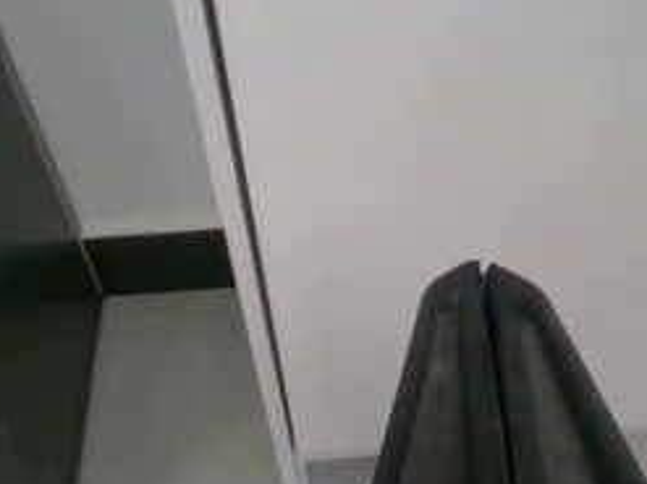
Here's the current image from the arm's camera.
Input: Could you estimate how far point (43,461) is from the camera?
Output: Its depth is about 23.5in.
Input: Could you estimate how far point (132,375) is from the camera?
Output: Its depth is about 28.4in.
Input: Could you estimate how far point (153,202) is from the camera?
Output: Its depth is about 28.1in.
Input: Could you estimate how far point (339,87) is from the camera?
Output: Its depth is about 12.5in.
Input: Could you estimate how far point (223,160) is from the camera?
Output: Its depth is about 13.6in.
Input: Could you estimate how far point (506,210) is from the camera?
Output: Its depth is about 14.5in.
